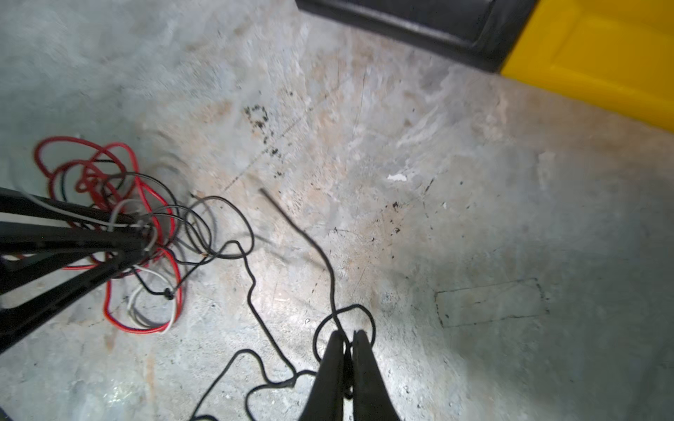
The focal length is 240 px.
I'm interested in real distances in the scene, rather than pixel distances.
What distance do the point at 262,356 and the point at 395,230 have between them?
0.114 meters

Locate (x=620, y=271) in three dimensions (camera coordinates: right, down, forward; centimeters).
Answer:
(14.0, 3.1, 12.1)

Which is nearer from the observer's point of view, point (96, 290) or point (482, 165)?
point (482, 165)

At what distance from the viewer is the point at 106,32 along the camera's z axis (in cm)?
20.7

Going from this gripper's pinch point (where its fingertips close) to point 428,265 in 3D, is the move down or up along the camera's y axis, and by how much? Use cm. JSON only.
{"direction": "up", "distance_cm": 1.8}

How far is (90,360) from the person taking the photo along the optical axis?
17.8 cm

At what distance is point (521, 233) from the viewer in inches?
5.16

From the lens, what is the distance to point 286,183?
161 millimetres

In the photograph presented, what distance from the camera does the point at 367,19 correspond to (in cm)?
12.8

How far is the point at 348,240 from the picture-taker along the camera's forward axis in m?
0.149

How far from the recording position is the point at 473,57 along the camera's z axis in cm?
11.5

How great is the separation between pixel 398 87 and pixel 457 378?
164 millimetres

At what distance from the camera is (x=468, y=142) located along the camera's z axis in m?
0.141

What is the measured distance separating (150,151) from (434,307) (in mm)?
231

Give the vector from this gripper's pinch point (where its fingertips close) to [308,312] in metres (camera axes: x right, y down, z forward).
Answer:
(-0.023, 0.012, 0.055)

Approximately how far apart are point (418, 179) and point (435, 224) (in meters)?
0.027

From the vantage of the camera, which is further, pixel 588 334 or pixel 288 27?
pixel 288 27

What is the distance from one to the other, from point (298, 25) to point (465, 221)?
17.0cm

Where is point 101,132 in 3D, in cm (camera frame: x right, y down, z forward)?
(-20.5, -5.8, 19.7)

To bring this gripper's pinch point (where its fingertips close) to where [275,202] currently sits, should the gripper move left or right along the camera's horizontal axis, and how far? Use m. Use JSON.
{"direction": "left", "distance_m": 0.048}

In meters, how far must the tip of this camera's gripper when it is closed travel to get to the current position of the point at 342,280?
0.054

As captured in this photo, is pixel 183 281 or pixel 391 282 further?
pixel 183 281

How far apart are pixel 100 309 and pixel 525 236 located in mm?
297

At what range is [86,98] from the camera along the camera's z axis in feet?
0.670

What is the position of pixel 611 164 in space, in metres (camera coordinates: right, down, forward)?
(0.141, -0.021, 0.126)
